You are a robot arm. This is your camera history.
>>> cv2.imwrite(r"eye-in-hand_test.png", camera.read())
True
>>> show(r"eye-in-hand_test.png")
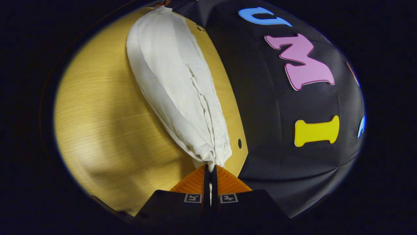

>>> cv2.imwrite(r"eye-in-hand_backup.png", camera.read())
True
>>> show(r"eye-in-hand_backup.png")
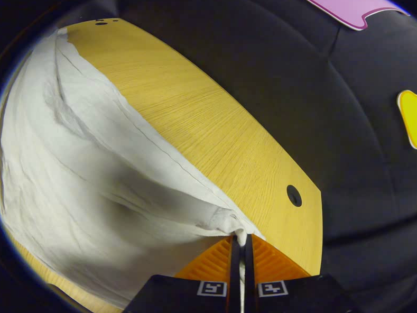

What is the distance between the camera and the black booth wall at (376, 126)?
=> 235 mm
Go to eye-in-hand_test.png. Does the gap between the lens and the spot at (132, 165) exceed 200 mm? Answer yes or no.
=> no
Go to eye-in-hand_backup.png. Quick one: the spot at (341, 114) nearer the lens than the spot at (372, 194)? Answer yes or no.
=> yes
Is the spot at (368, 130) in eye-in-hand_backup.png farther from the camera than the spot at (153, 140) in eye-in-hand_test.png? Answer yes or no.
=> yes
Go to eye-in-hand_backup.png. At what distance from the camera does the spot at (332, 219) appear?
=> 444 mm
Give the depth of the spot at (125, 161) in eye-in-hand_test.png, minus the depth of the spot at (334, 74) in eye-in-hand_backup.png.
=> -138 mm
